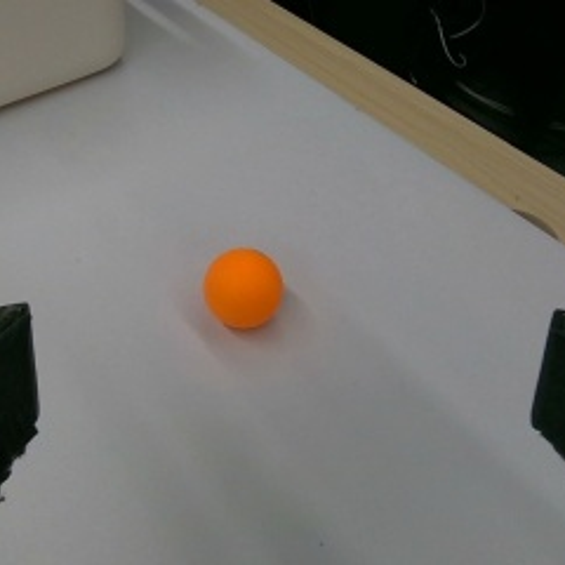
- Does the small orange ball stretch wider than 86 mm?
- no
